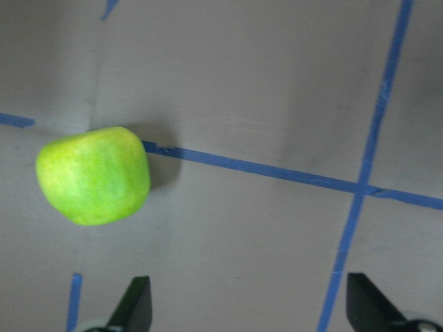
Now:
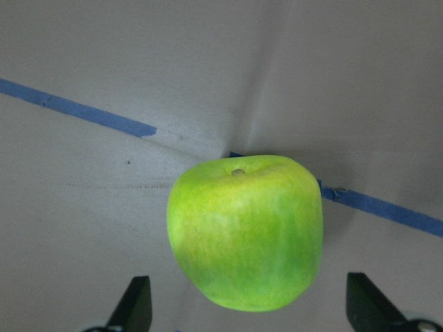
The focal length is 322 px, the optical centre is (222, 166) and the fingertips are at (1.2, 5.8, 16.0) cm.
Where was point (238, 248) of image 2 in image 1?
[76, 178]
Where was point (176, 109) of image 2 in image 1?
[48, 104]
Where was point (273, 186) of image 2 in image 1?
[95, 138]
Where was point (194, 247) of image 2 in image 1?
[51, 183]
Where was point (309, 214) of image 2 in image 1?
[123, 154]
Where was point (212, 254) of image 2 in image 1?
[62, 184]
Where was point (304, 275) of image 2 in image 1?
[126, 192]
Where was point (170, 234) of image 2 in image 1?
[38, 180]
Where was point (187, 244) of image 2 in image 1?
[47, 182]
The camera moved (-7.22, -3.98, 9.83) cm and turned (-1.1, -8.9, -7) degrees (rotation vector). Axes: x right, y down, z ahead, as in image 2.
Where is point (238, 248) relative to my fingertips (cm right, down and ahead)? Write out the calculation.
In image 1: (76, 178)
Lens distortion: small
With the camera's turn undone = (76, 178) rotated by (1.1, 8.9, 7) degrees = (133, 157)
Parallax in x = 133 - 238 = -105 px
Pixels from centre = 133 - 222 = -89 px
Depth = (focal length × move right - pixels from centre × move ahead) / parallax = (322 × (-7.22) - (-89) × 9.83) / (-105) = (-2324.84 - (-874.87)) / (-105) = -1449.97 / (-105) = 13.8 cm
Right of the camera = (x - centre x) × depth / focal length = (238 - 222) × 13.8 / 322 = 0.7 cm
Down from the camera = (y - centre y) × depth / focal length = (248 - 166) × 13.8 / 322 = 3.5 cm
Offset = (right, down, depth) - fingertips = (0.7, 3.5, 13.8) - (1.2, 5.8, 16.0) = (-0.5, -2.3, -2.2) cm
Would the fingertips close on that exact spot? no
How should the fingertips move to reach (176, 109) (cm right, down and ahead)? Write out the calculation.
In image 1: (48, 104)
Lens distortion: small
With the camera's turn undone = (48, 104) rotated by (1.1, 8.9, 7) degrees = (116, 85)
Parallax in x = 116 - 176 = -60 px
Pixels from centre = 116 - 222 = -106 px
Depth = (focal length × move right - pixels from centre × move ahead) / parallax = (322 × (-7.22) - (-106) × 9.83) / (-60) = (-2324.84 - (-1041.98)) / (-60) = -1282.86 / (-60) = 21.4 cm
Right of the camera = (x - centre x) × depth / focal length = (176 - 222) × 21.4 / 322 = -3.1 cm
Down from the camera = (y - centre y) × depth / focal length = (109 - 166) × 21.4 / 322 = -3.8 cm
Offset = (right, down, depth) - fingertips = (-3.1, -3.8, 21.4) - (1.2, 5.8, 16.0) = (-4.3, -9.6, 5.4) cm
Would the fingertips close on that exact spot? no
